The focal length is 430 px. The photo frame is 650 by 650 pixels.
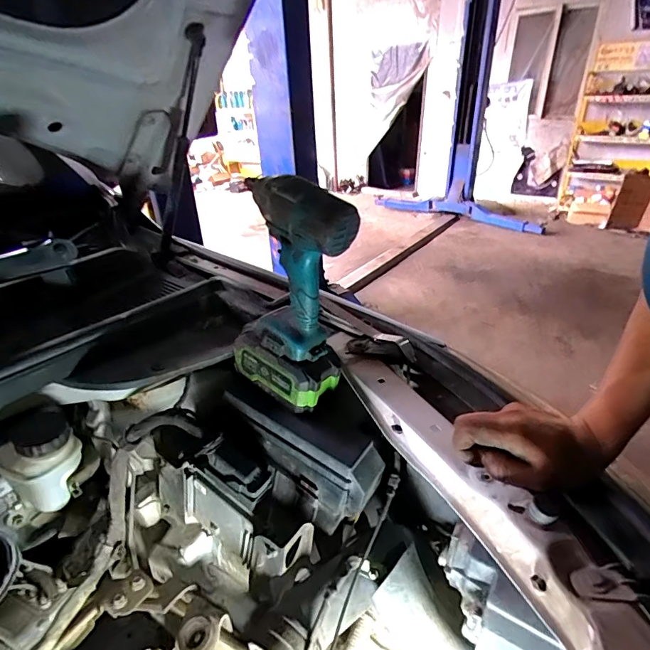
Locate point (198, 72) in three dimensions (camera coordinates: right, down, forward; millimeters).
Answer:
(-174, -348, 585)

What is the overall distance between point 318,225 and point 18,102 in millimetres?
439

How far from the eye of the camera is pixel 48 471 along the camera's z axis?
1.477ft

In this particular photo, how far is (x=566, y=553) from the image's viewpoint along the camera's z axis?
0.35 metres

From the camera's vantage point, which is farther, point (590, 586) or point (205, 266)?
point (205, 266)

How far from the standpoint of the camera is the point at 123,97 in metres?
0.60

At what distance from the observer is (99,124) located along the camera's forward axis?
24.61 inches

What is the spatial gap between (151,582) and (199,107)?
68.2 cm

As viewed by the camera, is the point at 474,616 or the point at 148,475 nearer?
the point at 474,616

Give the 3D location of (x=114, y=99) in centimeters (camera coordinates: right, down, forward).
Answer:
(-29.3, -31.5, 59.3)

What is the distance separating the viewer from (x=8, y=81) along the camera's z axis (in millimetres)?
503

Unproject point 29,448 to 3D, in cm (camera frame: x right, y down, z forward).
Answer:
(-29.8, 12.4, 42.9)

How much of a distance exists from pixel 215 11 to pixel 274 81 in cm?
177.6

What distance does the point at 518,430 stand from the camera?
38.3 centimetres

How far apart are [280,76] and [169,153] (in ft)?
5.37

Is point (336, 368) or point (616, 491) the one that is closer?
point (616, 491)

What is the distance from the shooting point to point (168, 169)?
2.533 ft

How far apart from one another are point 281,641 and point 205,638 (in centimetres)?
11.8

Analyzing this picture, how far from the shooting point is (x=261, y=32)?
204.7cm

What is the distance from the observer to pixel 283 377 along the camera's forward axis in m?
0.52

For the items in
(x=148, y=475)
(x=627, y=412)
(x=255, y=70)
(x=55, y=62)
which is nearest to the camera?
(x=627, y=412)

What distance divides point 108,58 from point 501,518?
26.01 inches

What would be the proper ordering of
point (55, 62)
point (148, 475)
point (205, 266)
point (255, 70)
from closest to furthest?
1. point (55, 62)
2. point (148, 475)
3. point (205, 266)
4. point (255, 70)
